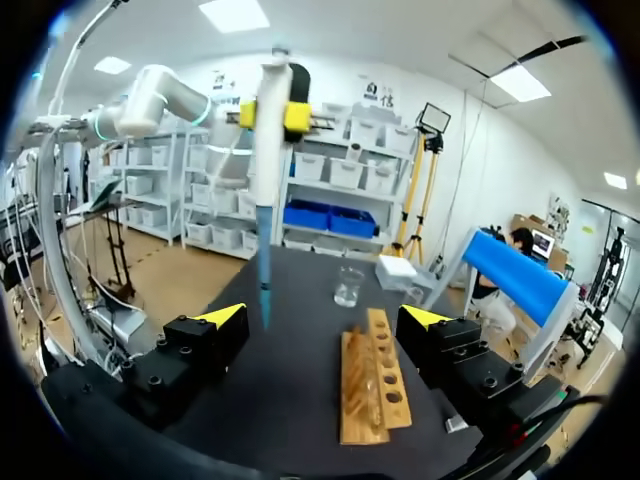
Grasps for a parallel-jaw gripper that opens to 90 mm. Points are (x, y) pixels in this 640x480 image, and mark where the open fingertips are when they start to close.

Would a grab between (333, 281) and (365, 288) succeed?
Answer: Yes

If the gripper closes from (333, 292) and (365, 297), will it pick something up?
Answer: No

